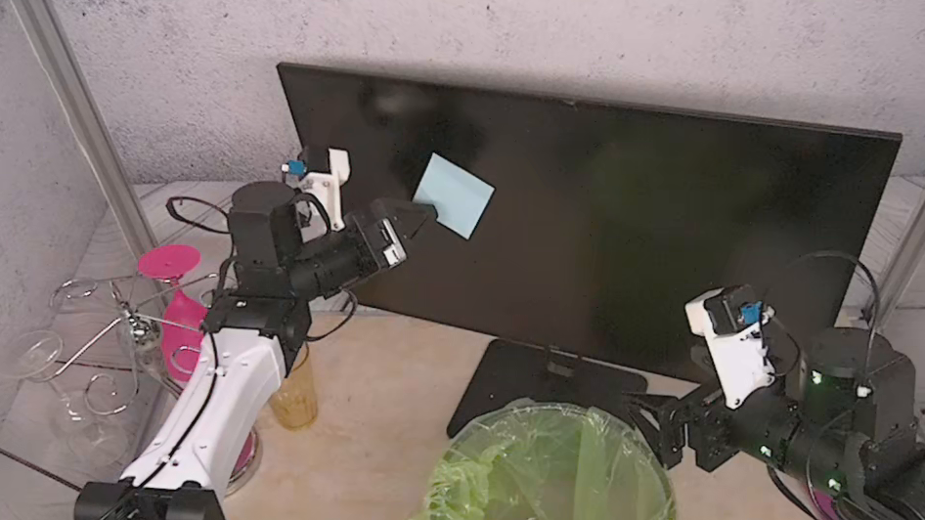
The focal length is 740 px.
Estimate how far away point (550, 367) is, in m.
1.121
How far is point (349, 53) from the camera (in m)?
0.941
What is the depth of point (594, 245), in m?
1.109
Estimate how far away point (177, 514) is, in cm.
49.0
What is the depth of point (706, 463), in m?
0.608
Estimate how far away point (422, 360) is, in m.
1.184
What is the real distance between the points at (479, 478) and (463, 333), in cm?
28.6
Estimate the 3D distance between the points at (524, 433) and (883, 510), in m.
0.375
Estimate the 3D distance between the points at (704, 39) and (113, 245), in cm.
87.3
